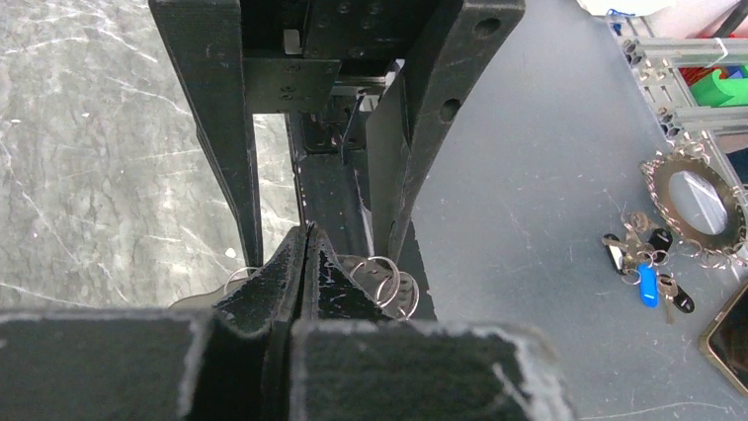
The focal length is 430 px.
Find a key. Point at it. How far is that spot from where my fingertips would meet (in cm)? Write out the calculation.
Where the fingertips would meet: at (310, 236), depth ≈ 14.9 cm
Key: at (668, 288), depth ≈ 47.6 cm
Ahead = object depth - fingertip depth = 47.6 - 14.9 = 32.7 cm
Right of the fingertips ≈ 39.1 cm
Down from the fingertips ≈ 9.7 cm
Total distance = sqrt(ahead^2 + right^2 + down^2) = sqrt(32.7^2 + 39.1^2 + 9.7^2) = 51.9 cm
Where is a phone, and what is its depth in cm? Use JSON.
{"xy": [722, 342], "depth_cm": 45.5}
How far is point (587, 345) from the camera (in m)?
0.438
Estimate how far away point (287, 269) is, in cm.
10.3
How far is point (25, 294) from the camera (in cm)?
37.6
